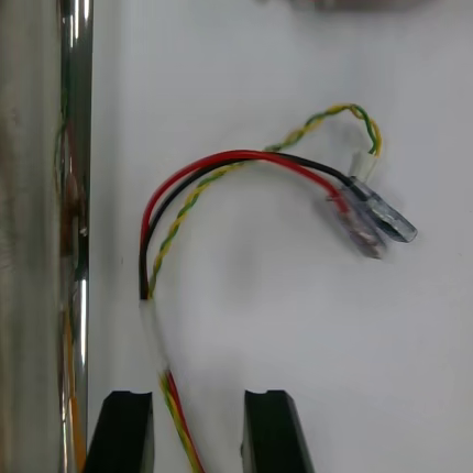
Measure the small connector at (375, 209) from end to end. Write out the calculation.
Actual size ≈ 2.0 cm
Opposite edges: (356, 192), (411, 240)
Size in pixels = sqrt((411 - 356)^2 + (240 - 192)^2) = 73 px
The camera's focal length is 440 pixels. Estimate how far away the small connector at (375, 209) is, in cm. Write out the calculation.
Depth = focal length * actual size / size in pixels = 440 * 2.0 / 73 = 12.1 cm
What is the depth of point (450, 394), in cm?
12.9
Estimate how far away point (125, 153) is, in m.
0.122
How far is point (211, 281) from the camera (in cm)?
12.7
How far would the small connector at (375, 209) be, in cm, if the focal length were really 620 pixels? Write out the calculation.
Depth = focal length * actual size / size in pixels = 620 * 2.0 / 73 = 17.0 cm
